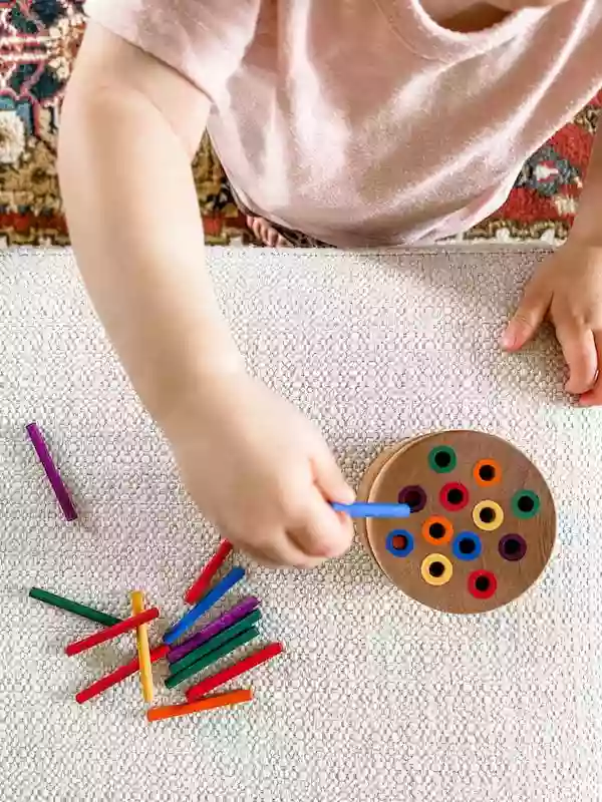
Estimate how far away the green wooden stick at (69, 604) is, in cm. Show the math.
Edges: (29, 590), (116, 624)
Actual size ~ 4.8 cm
Size in pixels = sqrt((116 - 29)**2 + (624 - 590)**2) = 93 px
Focal length ~ 880 px
Distance = focal length * actual size / size in pixels = 880 * 4.8 / 93 = 45.4 cm
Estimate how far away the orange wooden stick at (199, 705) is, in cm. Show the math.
Edges: (146, 715), (252, 693)
Actual size ~ 5.4 cm
Size in pixels = sqrt((252 - 146)**2 + (715 - 693)**2) = 108 px
Distance = focal length * actual size / size in pixels = 880 * 5.4 / 108 = 44.0 cm
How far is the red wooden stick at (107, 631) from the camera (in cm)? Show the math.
Edges: (65, 653), (158, 611)
Actual size ~ 5.2 cm
Size in pixels = sqrt((158 - 65)**2 + (653 - 611)**2) = 102 px
Distance = focal length * actual size / size in pixels = 880 * 5.2 / 102 = 44.9 cm
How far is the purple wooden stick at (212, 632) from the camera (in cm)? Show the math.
Edges: (168, 660), (256, 599)
Actual size ~ 5.5 cm
Size in pixels = sqrt((256 - 168)**2 + (660 - 599)**2) = 107 px
Distance = focal length * actual size / size in pixels = 880 * 5.5 / 107 = 45.2 cm
